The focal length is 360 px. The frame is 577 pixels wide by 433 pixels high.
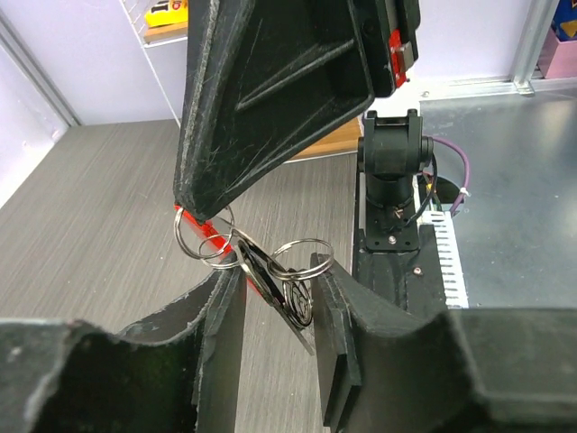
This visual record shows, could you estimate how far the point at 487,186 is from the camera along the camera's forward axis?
51.9 cm

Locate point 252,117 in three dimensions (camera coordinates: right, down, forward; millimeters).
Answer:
(-12, -33, 116)

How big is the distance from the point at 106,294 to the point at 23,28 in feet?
1.996

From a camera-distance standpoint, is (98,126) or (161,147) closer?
(161,147)

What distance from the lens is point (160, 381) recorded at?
52 mm

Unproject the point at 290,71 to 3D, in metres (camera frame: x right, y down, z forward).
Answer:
(0.000, -0.050, 0.120)

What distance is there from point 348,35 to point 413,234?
40.0cm

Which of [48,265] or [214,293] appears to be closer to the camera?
[214,293]

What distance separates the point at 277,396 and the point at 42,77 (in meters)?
0.856

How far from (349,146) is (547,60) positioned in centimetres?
39.1

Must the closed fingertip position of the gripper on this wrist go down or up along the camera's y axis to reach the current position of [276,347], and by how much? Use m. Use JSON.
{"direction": "down", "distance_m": 0.136}

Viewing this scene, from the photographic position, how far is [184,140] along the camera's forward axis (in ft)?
0.375

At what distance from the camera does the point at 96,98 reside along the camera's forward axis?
0.829 meters

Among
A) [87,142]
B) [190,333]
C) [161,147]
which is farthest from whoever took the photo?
[87,142]

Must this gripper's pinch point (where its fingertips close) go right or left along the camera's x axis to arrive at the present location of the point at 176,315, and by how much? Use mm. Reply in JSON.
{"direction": "left", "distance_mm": 23}

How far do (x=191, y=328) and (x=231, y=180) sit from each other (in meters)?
0.059

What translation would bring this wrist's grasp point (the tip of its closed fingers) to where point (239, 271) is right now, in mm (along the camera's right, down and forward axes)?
(-14, 0, -23)

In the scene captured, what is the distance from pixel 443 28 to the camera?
2.029 ft

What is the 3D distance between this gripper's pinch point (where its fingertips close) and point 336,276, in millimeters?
43

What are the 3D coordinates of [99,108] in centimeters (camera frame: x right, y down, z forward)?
(-45.9, -26.5, 84.8)

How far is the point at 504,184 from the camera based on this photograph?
0.514 m

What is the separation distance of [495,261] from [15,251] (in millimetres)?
760

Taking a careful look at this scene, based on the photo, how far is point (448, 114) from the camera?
0.636m

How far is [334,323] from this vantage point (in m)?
0.092

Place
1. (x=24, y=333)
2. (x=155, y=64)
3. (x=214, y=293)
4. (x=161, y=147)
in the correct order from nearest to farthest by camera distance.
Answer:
1. (x=24, y=333)
2. (x=214, y=293)
3. (x=155, y=64)
4. (x=161, y=147)

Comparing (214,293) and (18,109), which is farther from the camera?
(18,109)

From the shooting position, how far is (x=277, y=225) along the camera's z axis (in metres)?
0.546
